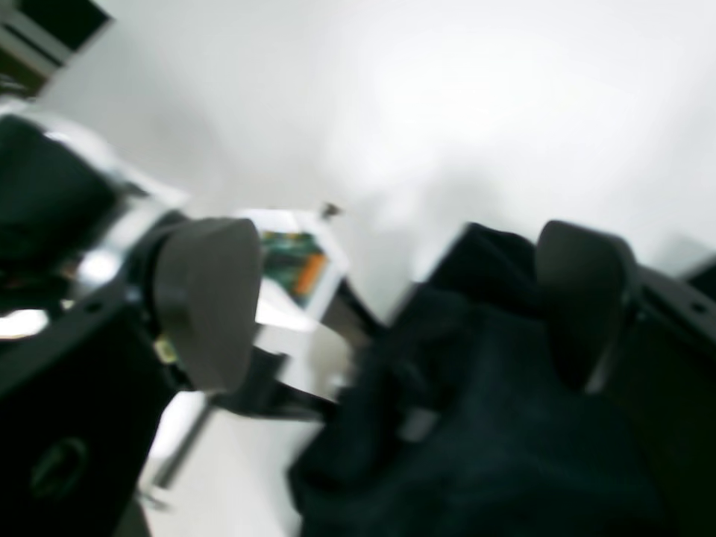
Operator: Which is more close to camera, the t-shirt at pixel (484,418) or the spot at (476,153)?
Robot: The t-shirt at pixel (484,418)
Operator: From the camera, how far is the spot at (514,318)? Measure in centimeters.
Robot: About 22.6 centimeters
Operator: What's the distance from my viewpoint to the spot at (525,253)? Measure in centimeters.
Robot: About 23.8 centimeters
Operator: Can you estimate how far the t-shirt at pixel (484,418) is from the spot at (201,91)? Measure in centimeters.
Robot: About 40.6 centimeters
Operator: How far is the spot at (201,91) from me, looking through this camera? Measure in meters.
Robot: About 0.429 meters
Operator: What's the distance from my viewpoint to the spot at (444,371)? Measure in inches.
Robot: About 9.1 inches
